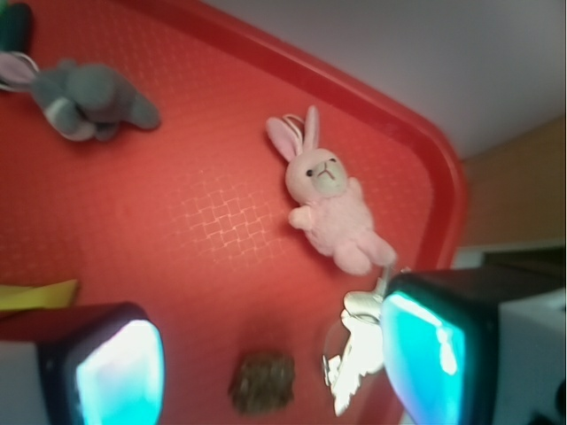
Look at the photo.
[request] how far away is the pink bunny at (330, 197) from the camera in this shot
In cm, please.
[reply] 16.3 centimetres
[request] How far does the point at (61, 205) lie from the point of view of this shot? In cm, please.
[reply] 16.8 centimetres
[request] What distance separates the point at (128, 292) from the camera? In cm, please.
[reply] 16.7 centimetres
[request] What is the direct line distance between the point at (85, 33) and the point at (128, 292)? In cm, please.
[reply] 17.7 centimetres
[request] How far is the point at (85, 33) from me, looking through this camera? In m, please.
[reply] 0.186 metres
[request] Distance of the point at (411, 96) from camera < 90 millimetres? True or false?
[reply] False
